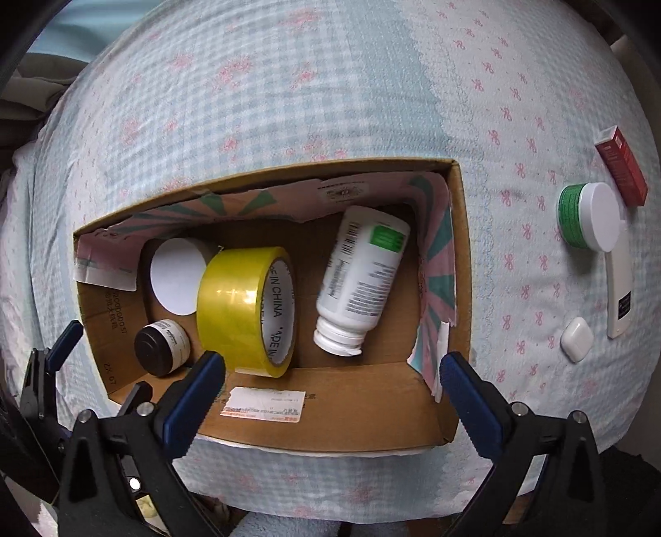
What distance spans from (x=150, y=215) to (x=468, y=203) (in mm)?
265

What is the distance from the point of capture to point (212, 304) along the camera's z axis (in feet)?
0.470

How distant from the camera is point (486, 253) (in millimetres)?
204

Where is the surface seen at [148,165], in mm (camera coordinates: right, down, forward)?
(-223, -143, 226)

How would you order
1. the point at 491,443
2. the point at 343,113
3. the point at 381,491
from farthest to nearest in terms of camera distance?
1. the point at 381,491
2. the point at 343,113
3. the point at 491,443

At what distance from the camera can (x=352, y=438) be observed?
14.4 cm

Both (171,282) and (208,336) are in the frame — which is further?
(171,282)

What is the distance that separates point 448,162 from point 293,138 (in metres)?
0.153

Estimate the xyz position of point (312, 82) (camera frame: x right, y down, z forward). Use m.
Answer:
(-0.017, -0.194, 0.189)

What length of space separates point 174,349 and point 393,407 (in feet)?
0.702

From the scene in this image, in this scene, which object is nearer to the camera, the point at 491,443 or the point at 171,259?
the point at 491,443

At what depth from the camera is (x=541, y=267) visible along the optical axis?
0.196 metres

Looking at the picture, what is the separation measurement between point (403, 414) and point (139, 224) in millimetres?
253

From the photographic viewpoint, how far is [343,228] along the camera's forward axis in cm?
17.7

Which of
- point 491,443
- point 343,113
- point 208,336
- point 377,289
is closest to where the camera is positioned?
point 491,443

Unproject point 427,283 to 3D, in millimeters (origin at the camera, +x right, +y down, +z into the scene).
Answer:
(70, 1, 174)

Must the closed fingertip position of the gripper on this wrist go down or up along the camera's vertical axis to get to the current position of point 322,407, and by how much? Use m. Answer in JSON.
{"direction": "down", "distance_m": 0.057}

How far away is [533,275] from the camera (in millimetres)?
199

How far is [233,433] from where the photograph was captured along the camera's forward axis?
152 millimetres

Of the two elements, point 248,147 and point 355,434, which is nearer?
point 355,434

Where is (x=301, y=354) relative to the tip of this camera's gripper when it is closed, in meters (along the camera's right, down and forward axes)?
(-0.029, 0.031, 0.103)

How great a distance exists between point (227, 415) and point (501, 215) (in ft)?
0.976

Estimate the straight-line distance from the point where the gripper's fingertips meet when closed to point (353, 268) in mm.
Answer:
63

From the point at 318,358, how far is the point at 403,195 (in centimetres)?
15.9

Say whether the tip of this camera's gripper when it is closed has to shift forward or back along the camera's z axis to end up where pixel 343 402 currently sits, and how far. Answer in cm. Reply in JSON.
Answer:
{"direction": "forward", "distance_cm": 4.8}

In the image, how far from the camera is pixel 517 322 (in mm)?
210

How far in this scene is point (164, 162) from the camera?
22.2 cm
